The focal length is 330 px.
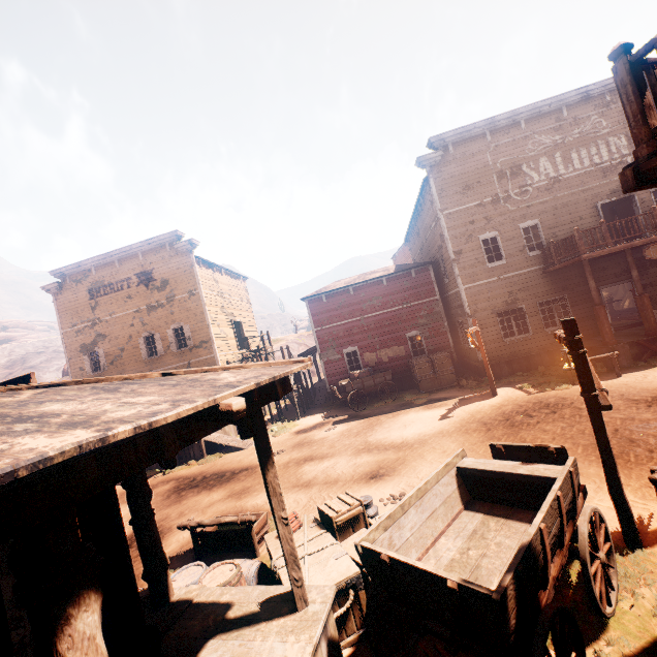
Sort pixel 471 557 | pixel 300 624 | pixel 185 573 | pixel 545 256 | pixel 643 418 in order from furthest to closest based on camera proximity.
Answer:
1. pixel 545 256
2. pixel 643 418
3. pixel 185 573
4. pixel 471 557
5. pixel 300 624

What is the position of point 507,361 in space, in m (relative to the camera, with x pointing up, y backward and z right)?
(-1.66, -16.81, 9.10)

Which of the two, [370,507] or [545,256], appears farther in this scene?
[545,256]

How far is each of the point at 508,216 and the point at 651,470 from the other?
14793 mm

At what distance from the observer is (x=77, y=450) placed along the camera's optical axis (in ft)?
4.93

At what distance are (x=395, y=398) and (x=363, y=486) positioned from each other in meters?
9.77

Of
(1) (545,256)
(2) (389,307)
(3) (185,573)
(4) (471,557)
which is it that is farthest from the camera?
(2) (389,307)

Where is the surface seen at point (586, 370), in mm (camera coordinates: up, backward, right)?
(-608, -4797, 3733)

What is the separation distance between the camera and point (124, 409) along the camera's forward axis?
2.15 m

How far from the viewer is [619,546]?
187 inches

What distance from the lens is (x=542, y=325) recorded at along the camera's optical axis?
16482 mm

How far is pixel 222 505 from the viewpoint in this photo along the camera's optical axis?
10.0 metres

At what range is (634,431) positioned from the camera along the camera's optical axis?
8.10m

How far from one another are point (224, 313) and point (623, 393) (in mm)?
20532

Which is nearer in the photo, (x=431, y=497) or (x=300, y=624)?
(x=300, y=624)

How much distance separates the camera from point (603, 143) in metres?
16.2

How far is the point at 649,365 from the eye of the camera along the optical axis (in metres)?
12.9

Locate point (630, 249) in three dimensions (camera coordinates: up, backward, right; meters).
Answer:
(3.56, -14.93, 13.62)

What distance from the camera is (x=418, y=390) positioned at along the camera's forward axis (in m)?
18.8

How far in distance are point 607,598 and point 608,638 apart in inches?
16.8

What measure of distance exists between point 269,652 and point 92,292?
23.5 metres

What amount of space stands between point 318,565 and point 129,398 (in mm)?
3964
